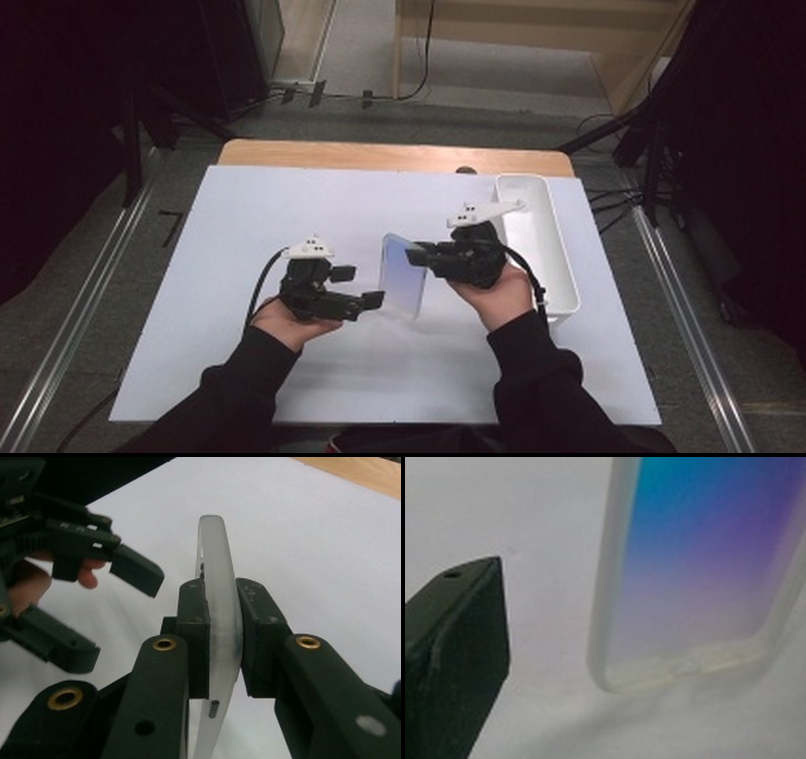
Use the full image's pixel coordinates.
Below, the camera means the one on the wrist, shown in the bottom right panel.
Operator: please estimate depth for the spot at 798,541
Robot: Around 15.4 cm
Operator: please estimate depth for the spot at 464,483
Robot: Around 22.9 cm
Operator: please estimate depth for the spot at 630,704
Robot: Around 19.7 cm
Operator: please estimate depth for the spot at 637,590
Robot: Around 14.9 cm
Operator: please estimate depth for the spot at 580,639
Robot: Around 20.5 cm
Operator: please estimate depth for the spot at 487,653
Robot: Around 8.8 cm
